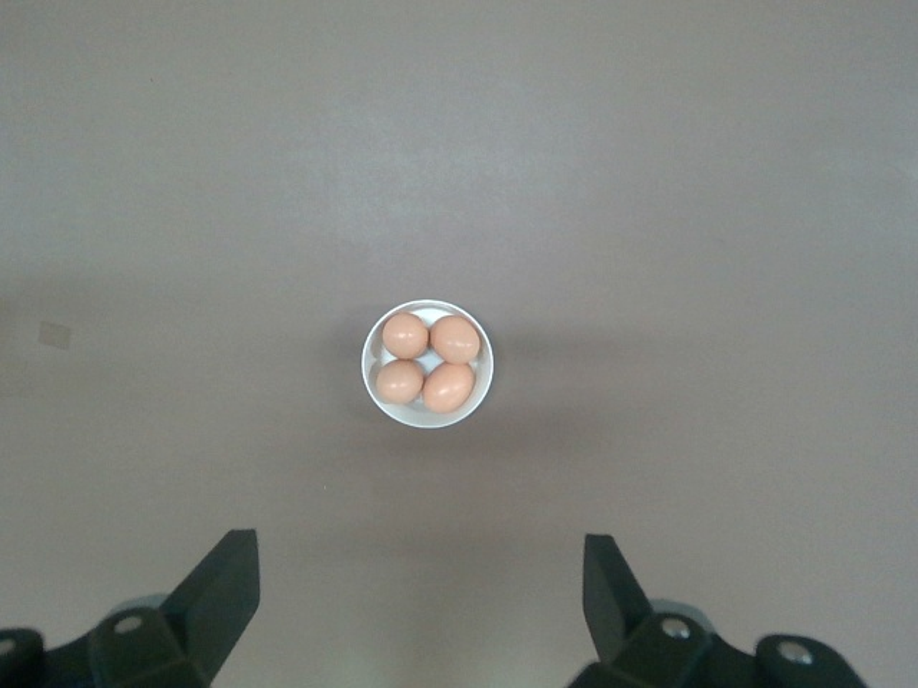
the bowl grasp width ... 12 centimetres
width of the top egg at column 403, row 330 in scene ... 4 centimetres
